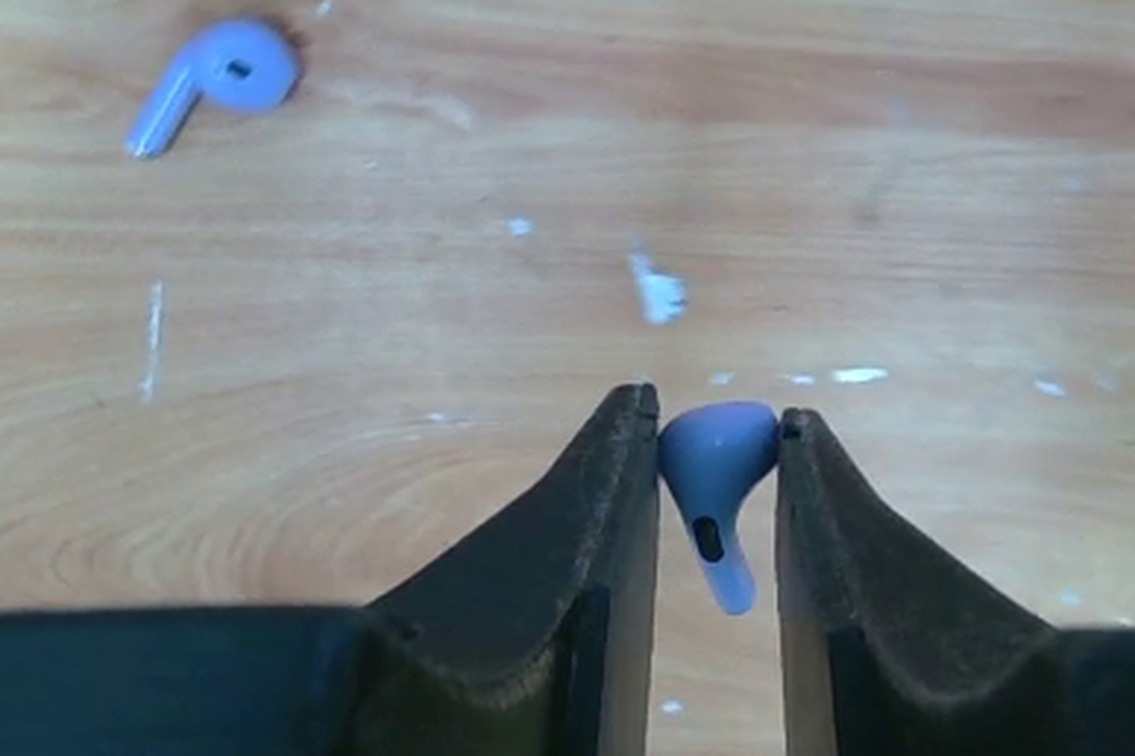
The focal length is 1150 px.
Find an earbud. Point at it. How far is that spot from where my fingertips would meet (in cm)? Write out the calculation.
Where the fingertips would meet: pixel (716, 431), depth ~ 14.9 cm
Earbud: pixel (239, 65), depth ~ 19.4 cm
Forward = object depth - fingertip depth = 19.4 - 14.9 = 4.5 cm
Right of the fingertips ~ -8.1 cm
Down from the fingertips ~ -5.6 cm
Straight-line distance = sqrt(forward**2 + right**2 + down**2) = sqrt(4.5**2 + (-8.1)**2 + (-5.6)**2) = 10.8 cm
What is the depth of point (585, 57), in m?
0.206
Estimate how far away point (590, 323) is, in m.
0.216
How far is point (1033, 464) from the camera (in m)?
0.228
